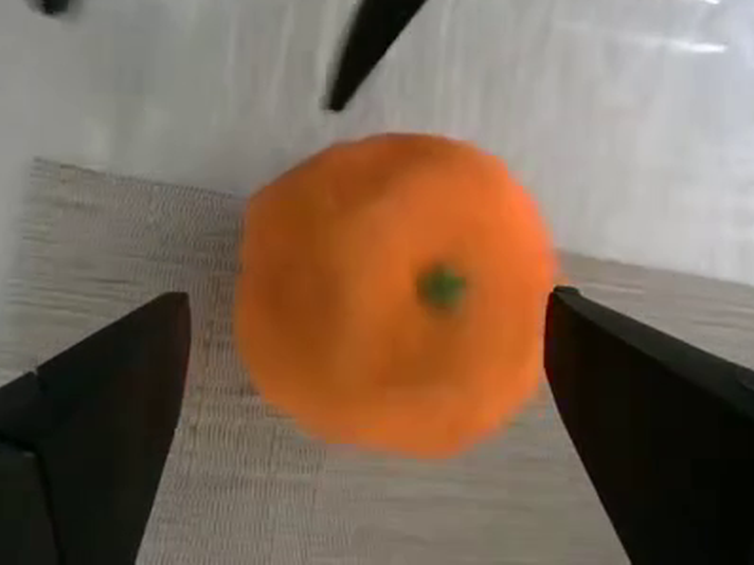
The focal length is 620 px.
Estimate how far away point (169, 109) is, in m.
0.171
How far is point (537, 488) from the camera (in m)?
0.173
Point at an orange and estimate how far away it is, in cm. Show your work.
Pixel: (393, 289)
Edges: (371, 448), (416, 135)
Size in the image = sqrt((416 - 371)^2 + (448 - 135)^2) = 316 px
Real size ≈ 6.7 cm
Distance = focal length * real size / size in the image = 620 * 6.7 / 316 = 13.1 cm
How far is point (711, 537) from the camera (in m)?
0.068
